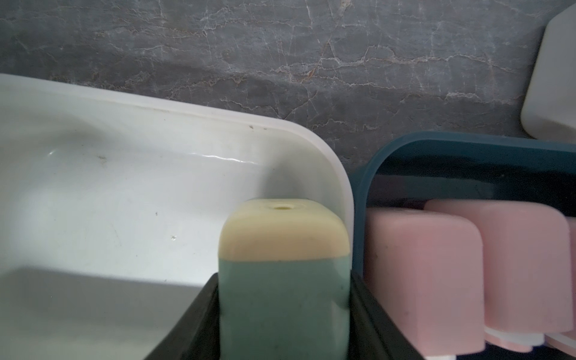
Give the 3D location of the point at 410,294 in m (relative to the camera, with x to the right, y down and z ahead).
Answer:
(0.067, 0.059, 0.106)

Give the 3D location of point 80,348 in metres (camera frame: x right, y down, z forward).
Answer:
(-0.150, 0.120, 0.149)

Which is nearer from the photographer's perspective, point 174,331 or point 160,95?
point 174,331

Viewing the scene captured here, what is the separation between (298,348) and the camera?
0.076 metres

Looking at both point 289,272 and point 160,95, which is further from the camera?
point 160,95

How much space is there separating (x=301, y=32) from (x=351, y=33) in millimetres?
50

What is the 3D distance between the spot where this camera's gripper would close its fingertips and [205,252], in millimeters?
96

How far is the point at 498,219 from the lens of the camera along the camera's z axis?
0.112 m

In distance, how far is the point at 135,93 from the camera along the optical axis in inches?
6.90

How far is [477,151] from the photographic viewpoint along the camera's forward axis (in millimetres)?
142

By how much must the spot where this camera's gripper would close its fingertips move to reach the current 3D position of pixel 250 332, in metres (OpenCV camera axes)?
(-0.013, 0.004, -0.021)

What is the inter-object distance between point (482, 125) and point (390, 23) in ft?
0.445

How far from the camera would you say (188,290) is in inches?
6.34

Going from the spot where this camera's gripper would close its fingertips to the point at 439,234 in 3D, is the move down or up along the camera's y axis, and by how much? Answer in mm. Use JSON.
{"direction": "up", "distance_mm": 21}

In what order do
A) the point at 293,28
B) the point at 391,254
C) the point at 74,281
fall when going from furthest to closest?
the point at 293,28
the point at 74,281
the point at 391,254

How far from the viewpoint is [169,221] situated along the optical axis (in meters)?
0.165

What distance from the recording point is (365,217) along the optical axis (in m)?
0.126

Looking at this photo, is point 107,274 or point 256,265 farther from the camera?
point 107,274

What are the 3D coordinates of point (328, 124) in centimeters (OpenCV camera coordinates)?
(4.2, -4.4, 19.0)

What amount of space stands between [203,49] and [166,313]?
0.212m

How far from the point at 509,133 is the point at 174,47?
1.117ft

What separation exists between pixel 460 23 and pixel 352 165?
192 millimetres

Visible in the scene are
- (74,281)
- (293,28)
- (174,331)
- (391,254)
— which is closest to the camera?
(174,331)

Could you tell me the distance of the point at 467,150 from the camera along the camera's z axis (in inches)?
5.51

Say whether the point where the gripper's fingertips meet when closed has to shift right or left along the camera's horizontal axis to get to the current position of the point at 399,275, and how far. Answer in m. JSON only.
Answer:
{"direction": "right", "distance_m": 0.062}

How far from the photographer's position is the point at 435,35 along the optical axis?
0.211 metres

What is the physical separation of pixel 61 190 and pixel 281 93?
0.194 metres
